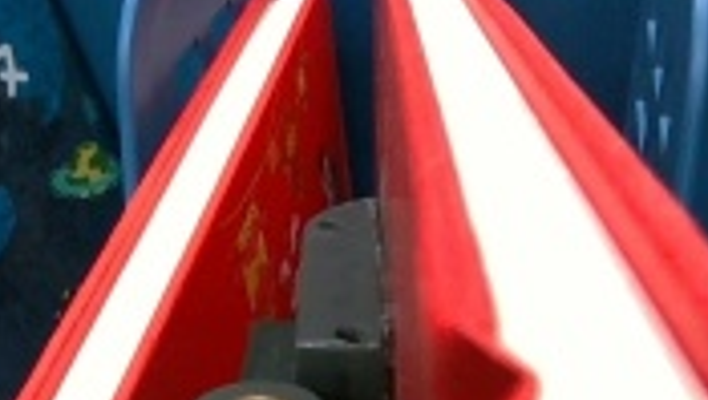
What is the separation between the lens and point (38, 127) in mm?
217

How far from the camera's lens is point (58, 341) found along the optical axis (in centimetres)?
9.5

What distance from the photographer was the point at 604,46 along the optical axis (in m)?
0.204

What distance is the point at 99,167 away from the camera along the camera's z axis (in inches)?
9.39

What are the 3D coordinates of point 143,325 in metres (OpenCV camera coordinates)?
(-0.023, 0.014, 0.097)

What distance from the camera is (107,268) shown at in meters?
0.105

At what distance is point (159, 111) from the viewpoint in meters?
0.146

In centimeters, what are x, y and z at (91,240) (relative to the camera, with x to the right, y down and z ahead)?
(-7.0, 1.1, 23.3)

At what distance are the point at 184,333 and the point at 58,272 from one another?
130 mm

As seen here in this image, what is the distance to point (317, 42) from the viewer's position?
186 millimetres

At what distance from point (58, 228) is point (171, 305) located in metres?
0.134

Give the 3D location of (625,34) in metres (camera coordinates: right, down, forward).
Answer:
(0.062, -0.038, 0.201)

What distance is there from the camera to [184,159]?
0.132m

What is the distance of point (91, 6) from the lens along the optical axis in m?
0.225
